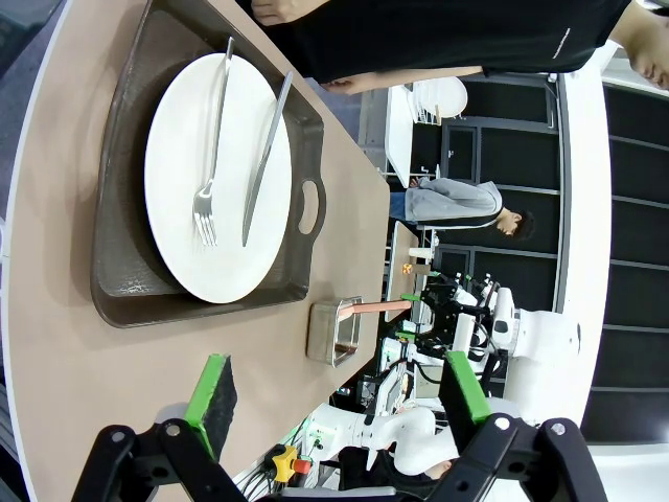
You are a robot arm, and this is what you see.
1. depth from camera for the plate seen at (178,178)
0.31 meters
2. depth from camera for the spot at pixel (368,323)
1.13 meters
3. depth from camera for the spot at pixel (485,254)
4.19 meters
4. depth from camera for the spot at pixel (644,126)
3.27 meters
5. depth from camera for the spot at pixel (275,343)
0.55 meters
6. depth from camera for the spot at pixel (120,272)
0.27 meters
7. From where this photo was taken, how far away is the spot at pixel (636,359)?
3.25 meters
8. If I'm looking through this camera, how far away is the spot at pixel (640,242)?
3.31 meters
